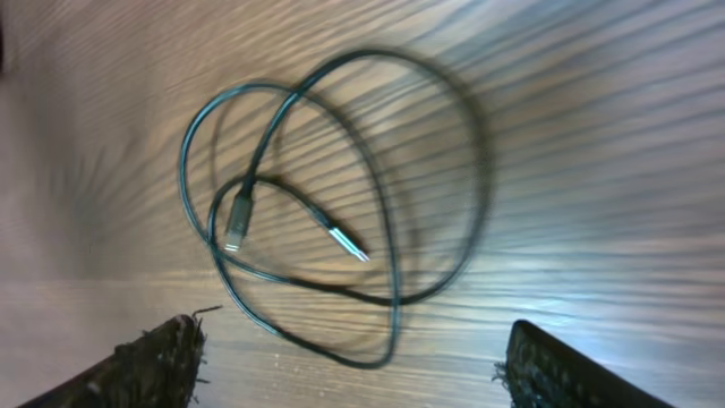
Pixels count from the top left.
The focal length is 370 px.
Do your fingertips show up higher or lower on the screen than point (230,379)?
higher
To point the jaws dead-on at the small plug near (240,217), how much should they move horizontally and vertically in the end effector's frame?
3.1 inches to the left and 1.5 inches down
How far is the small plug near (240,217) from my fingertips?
6.7 inches
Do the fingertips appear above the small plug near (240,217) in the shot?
no
